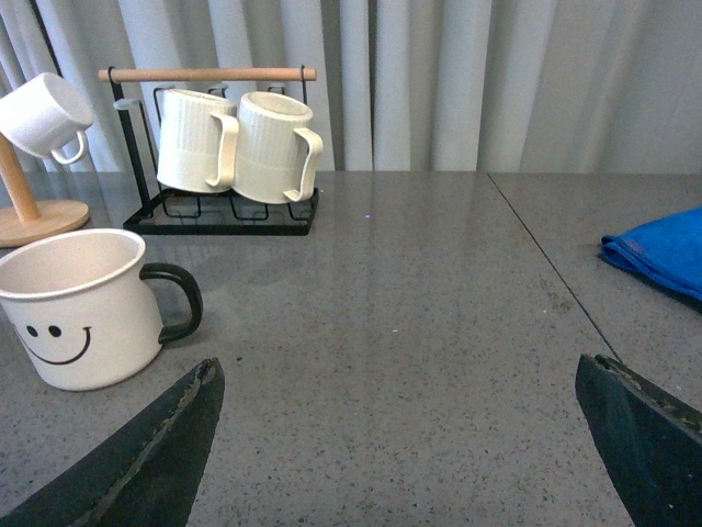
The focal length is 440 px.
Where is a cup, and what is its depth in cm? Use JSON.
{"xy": [83, 307], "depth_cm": 26.8}
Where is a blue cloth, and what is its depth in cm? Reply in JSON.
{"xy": [659, 253], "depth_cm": 42.5}
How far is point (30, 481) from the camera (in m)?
0.248
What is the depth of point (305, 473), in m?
0.252
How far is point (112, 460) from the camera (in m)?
0.068
